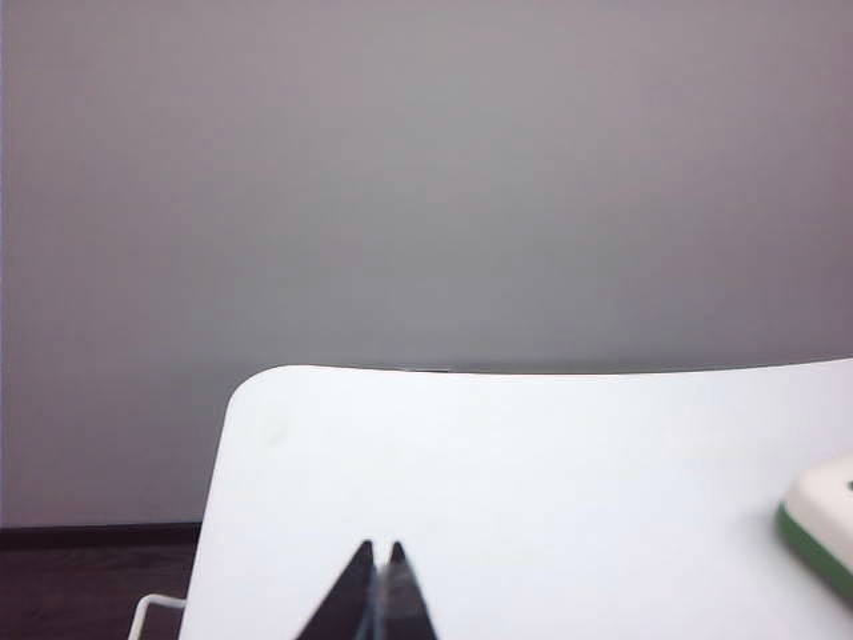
Camera distance of the block near (x=825, y=524)? Answer: About 355 millimeters.
Which way must you shift to be aligned with the block near (x=825, y=524): left or right? Answer: Right.
